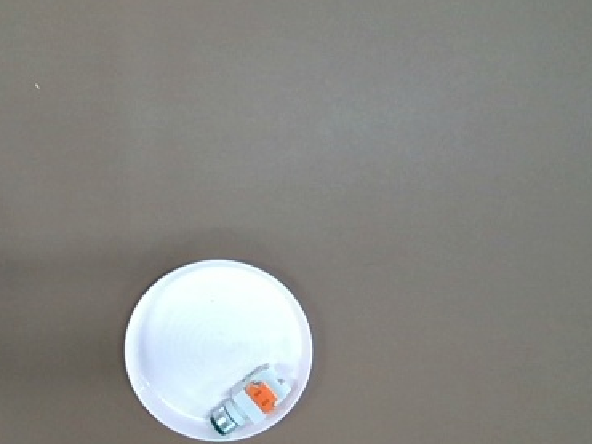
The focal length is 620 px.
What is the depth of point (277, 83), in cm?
58.9
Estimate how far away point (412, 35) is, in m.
0.580
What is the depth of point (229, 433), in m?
0.616
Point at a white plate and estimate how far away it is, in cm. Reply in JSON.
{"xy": [213, 321], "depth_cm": 61.8}
